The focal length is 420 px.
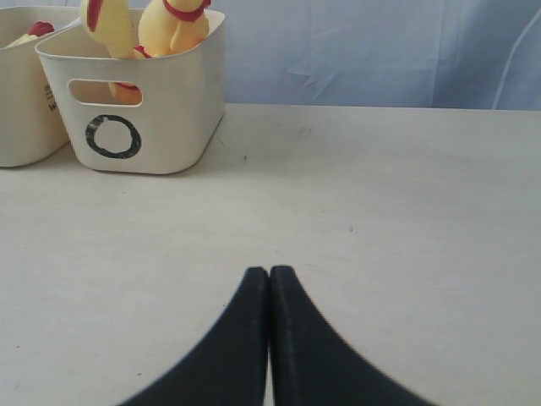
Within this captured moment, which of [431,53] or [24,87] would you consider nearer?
[24,87]

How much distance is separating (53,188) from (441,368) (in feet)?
1.404

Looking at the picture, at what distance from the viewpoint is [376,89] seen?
791 mm

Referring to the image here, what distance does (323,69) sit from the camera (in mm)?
783

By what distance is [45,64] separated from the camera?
430 mm

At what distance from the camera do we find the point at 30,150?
1.673ft

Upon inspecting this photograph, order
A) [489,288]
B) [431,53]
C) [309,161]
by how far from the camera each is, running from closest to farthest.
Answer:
[489,288]
[309,161]
[431,53]

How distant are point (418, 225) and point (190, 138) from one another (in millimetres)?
268

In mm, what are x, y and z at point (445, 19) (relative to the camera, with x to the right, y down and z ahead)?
(297, -279, 705)

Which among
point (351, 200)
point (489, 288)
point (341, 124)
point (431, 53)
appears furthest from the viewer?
point (431, 53)

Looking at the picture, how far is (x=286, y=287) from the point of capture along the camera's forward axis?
10.1 cm

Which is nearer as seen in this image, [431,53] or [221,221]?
[221,221]

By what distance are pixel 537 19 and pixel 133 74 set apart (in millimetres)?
660

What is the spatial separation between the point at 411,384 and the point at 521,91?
26.45 inches

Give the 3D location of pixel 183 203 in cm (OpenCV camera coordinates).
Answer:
(-9.3, 2.0, 45.5)

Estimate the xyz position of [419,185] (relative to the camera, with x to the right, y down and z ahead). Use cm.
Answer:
(17.5, 0.0, 48.5)

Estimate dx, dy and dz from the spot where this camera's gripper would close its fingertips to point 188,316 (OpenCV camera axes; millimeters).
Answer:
(-62, 72, 209)

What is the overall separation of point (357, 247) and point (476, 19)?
20.56 inches

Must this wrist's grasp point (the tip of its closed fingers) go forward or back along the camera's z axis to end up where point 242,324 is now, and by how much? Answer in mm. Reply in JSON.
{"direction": "back", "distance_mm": 36}

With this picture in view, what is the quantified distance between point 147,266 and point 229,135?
264 mm

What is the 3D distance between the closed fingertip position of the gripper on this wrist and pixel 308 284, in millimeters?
245

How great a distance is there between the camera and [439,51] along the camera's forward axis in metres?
0.737

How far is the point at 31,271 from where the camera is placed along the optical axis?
0.370m

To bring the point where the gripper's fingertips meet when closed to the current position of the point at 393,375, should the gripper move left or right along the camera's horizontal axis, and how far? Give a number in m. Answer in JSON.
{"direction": "right", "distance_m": 0.086}

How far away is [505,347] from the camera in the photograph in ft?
1.005

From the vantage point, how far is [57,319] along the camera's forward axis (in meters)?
0.327

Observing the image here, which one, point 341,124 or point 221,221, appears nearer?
point 221,221
